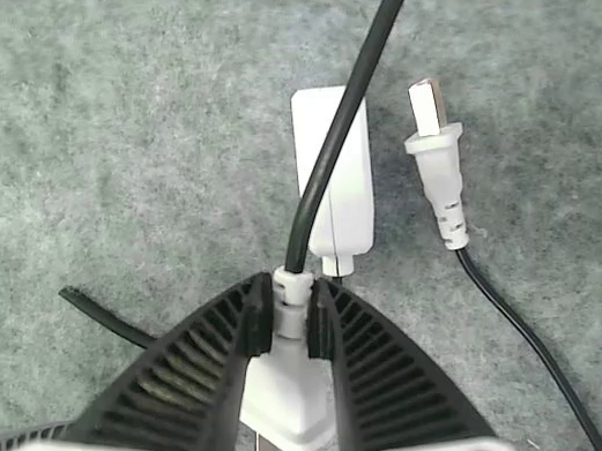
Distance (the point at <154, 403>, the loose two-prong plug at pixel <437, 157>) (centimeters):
10
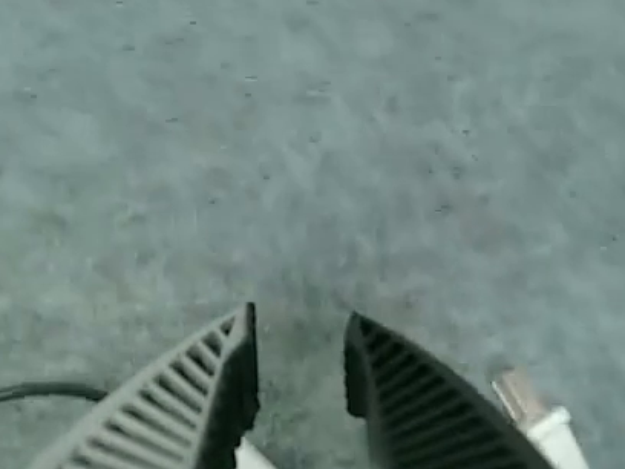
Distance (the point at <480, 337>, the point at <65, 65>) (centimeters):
20
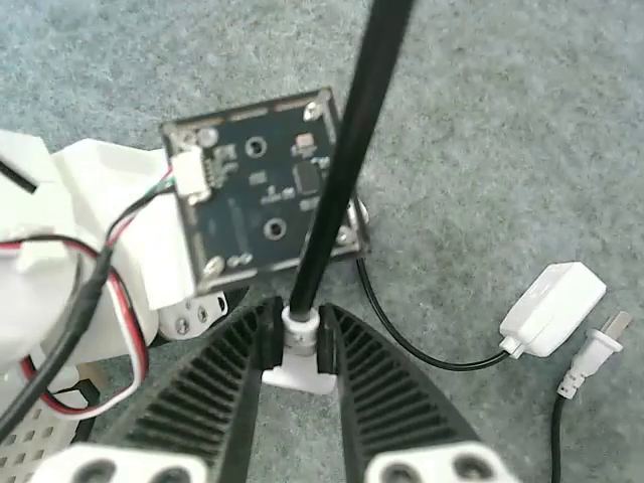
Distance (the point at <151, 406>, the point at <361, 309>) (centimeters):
17
